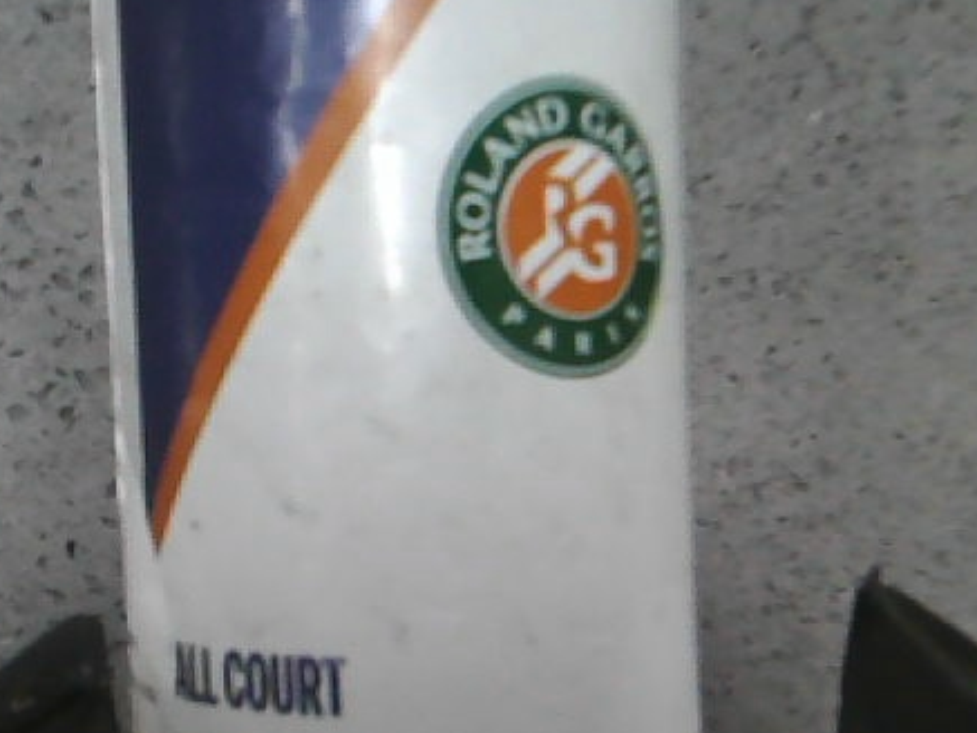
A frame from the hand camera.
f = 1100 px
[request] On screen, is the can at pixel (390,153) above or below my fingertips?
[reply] Above
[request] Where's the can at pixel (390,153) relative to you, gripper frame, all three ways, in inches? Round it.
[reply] Left by 0 inches; up by 2 inches; forward by 0 inches
